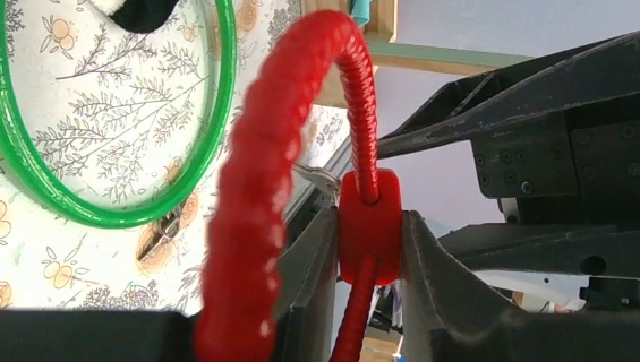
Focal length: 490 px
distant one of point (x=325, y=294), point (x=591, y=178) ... Point (x=591, y=178).
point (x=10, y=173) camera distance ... 249 mm.
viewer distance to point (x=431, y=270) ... 92 mm.
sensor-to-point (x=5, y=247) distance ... 255 mm.
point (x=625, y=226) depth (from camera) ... 172 mm.
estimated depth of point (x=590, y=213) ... 194 mm.
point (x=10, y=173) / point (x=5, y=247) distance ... 36 mm.
